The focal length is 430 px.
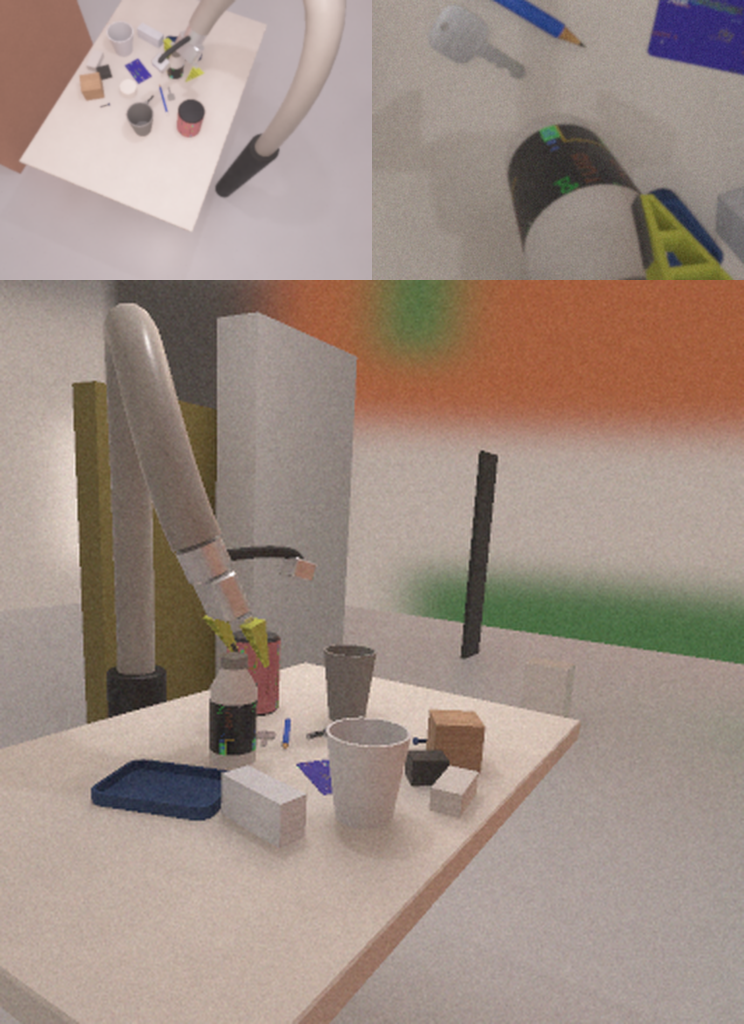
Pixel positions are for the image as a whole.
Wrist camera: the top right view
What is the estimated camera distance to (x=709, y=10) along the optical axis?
0.212 meters

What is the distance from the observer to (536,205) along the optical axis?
15.8 centimetres

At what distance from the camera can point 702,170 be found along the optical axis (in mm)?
254

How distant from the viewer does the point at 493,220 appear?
236 millimetres

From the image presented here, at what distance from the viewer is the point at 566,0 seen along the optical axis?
0.195 meters
